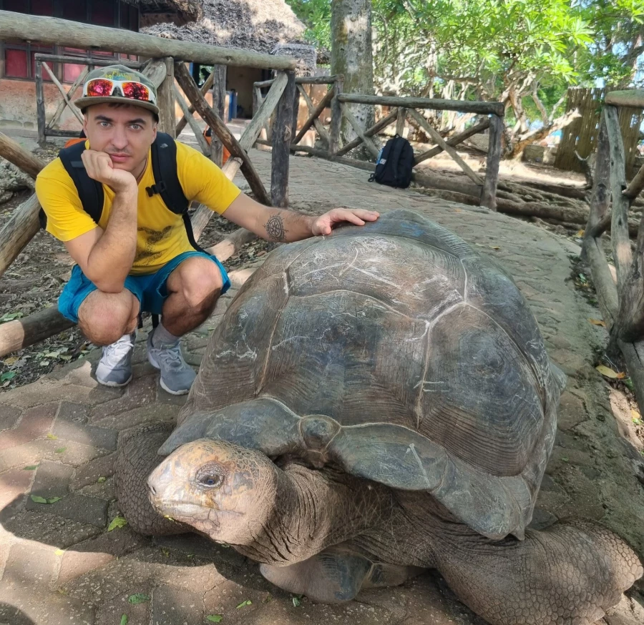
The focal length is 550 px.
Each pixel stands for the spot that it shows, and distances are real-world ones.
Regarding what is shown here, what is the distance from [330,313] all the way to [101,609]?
105 cm

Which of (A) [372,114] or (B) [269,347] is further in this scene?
(A) [372,114]

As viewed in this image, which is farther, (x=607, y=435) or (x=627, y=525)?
(x=607, y=435)

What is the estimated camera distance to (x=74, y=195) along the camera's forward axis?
2.13m

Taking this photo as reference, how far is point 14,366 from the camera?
3.09 meters

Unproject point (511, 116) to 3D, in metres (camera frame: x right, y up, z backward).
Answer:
(9.70, 10.03, -28.20)

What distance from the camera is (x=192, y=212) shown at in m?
5.01

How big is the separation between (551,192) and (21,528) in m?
8.87

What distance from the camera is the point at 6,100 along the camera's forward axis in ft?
36.1

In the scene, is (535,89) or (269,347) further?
(535,89)

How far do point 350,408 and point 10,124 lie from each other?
12.3 m

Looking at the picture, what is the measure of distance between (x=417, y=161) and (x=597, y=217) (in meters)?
3.49

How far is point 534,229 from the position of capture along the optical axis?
20.2ft

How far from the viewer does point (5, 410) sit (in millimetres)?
2426

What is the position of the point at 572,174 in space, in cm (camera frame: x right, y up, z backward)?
(509, 282, -1120)

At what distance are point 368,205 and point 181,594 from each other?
17.4ft

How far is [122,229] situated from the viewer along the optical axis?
205 centimetres

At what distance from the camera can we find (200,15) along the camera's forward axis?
11875 millimetres

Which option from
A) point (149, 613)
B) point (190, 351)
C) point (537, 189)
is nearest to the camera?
point (149, 613)

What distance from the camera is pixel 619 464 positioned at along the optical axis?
2365 millimetres

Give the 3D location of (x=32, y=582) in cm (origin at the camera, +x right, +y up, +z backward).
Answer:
(-84, -78, -159)

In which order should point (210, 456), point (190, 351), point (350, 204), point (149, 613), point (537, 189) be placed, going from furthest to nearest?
point (537, 189)
point (350, 204)
point (190, 351)
point (149, 613)
point (210, 456)

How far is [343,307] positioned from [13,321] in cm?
188
